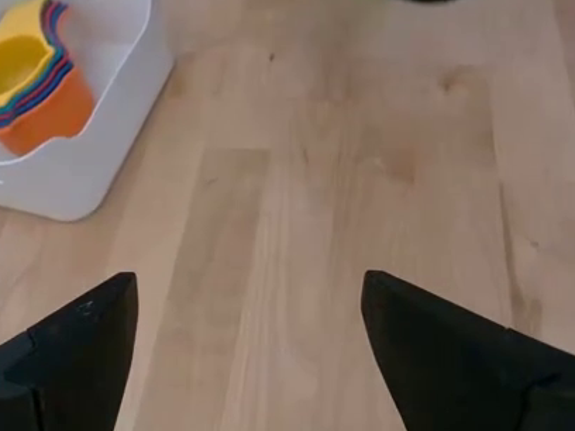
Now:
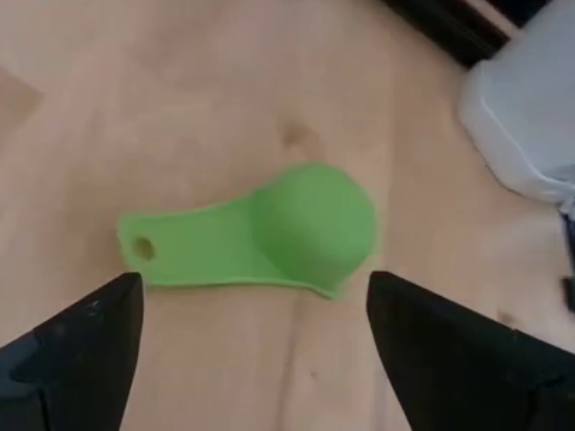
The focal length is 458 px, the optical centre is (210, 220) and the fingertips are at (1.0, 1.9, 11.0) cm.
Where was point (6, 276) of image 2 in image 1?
[295, 253]
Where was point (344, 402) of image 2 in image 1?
[573, 256]
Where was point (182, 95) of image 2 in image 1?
[352, 101]
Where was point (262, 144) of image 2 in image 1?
[425, 98]
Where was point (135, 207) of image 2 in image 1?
[349, 187]
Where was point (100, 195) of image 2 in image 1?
[325, 190]
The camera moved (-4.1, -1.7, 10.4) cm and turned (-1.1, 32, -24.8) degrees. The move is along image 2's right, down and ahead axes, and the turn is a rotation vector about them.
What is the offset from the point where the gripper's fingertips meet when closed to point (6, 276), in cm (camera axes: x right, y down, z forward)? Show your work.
Match in image 1: (295, 253)
Lens distortion: small
Corrected for the turn = (295, 253) rotated by (1.1, -32, 24.8) degrees = (16, 222)
Disparity in y = 222 − 276 = -54 px
Pixels from centre = 222 − 220 = 2 px
Depth = (focal length × move down − pixels from centre × move ahead) / disparity = (458 × (-1.7) − 2 × 10.4) / (-54) = (-778.6 − 20.8) / (-54) = -799.4 / (-54) = 14.8 cm
Right of the camera = (x − centre x) × depth / focal length = (6 − 210) × 14.8 / 458 = -6.6 cm
Down from the camera = (y − centre y) × depth / focal length = (276 − 220) × 14.8 / 458 = 1.8 cm
From the fingertips = (right, down, depth) − fingertips = (-6.6, 1.8, 14.8) − (1.0, 1.9, 11.0) = (-7.6, -0.1, 3.8) cm
Is that point where the fingertips would close? no
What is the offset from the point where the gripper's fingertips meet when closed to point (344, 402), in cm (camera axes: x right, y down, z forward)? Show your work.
Match in image 1: (573, 256)
Lens distortion: small
Corrected for the turn = (573, 256) rotated by (1.1, -32, 24.8) degrees = (233, 311)
Disparity in x = 233 − 344 = -111 px
Pixels from centre = 233 − 210 = 23 px
Depth = (focal length × move right − pixels from centre × move ahead) / disparity = (458 × (-4.1) − 23 × 10.4) / (-111) = (-1877.8 − 239.2) / (-111) = -2117 / (-111) = 19.1 cm
Right of the camera = (x − centre x) × depth / focal length = (344 − 210) × 19.1 / 458 = 5.6 cm
Down from the camera = (y − centre y) × depth / focal length = (402 − 220) × 19.1 / 458 = 7.6 cm
From the fingertips = (right, down, depth) − fingertips = (5.6, 7.6, 19.1) − (1.0, 1.9, 11.0) = (4.6, 5.7, 8.1) cm
Is that point where the fingertips would close? no
